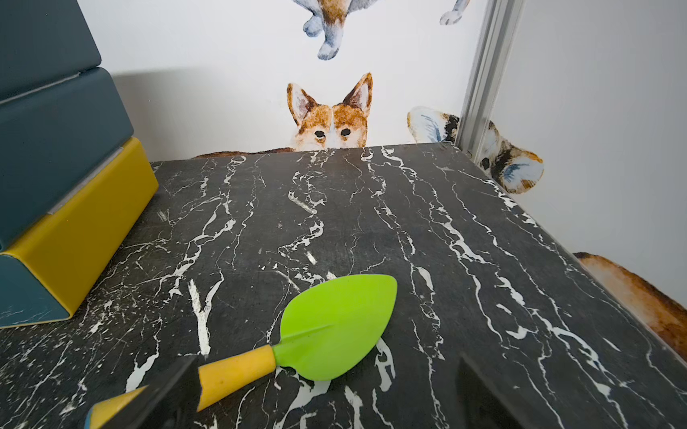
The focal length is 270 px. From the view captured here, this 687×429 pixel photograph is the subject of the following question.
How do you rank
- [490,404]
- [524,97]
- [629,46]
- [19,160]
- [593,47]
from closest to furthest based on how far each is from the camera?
[490,404], [19,160], [629,46], [593,47], [524,97]

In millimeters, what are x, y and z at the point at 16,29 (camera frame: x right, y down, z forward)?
(-254, -135, 194)

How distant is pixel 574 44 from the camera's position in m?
0.339

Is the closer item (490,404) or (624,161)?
(490,404)

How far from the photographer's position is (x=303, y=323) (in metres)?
0.213

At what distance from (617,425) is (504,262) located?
126mm

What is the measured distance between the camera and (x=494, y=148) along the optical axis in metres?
0.481

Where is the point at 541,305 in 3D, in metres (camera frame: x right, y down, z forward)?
(0.165, 0.072, 0.236)

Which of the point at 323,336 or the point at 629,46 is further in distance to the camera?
the point at 629,46

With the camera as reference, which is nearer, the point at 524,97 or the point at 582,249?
the point at 582,249

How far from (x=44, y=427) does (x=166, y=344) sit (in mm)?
75

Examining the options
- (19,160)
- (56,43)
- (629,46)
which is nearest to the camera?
(19,160)

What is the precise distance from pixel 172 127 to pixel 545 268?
56.0 cm

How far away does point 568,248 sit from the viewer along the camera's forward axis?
0.356m

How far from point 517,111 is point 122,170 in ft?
1.782

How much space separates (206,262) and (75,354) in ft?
0.375

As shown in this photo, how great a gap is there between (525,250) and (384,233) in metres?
0.141

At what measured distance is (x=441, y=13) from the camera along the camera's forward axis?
42.3cm

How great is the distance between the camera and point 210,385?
16.4 cm

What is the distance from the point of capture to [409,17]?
0.420 metres

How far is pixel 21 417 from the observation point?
165 mm

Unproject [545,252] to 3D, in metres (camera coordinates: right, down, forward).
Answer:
(0.202, 0.036, 0.283)

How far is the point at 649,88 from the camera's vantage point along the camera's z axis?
10.82 inches
